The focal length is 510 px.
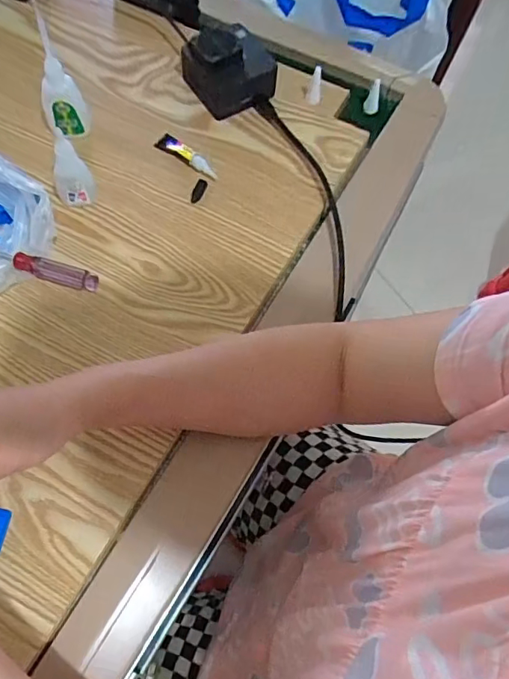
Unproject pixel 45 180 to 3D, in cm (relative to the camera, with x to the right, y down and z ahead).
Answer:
(-21.4, -15.7, 53.1)

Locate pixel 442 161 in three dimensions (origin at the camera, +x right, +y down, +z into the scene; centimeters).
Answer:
(55.1, -50.7, 168.4)

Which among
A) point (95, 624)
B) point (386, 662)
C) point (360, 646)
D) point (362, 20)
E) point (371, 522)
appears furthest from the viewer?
point (362, 20)

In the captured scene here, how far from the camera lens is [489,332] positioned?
0.31m

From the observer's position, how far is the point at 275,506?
0.59 meters

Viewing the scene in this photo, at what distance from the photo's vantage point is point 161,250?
19.23 inches

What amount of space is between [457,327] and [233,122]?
363mm

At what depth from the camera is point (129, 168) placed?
535 mm

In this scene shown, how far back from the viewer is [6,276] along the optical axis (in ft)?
1.49

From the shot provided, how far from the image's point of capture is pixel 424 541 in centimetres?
28.3

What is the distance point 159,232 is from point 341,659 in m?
0.39

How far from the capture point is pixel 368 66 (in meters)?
0.65

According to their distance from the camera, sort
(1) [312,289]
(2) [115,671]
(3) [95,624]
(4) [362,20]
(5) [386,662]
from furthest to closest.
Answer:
(4) [362,20]
(3) [95,624]
(2) [115,671]
(1) [312,289]
(5) [386,662]

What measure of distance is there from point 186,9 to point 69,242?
32.6 cm

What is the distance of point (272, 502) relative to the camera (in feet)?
1.94

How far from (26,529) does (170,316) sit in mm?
216

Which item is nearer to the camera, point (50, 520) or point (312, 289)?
point (50, 520)

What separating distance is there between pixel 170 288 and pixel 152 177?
0.436 feet

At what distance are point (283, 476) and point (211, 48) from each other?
18.02 inches

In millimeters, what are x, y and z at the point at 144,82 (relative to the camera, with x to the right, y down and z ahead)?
(-123, -272, 597)

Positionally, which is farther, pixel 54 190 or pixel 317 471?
pixel 317 471

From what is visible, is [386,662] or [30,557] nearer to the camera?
[386,662]

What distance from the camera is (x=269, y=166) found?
1.793 ft
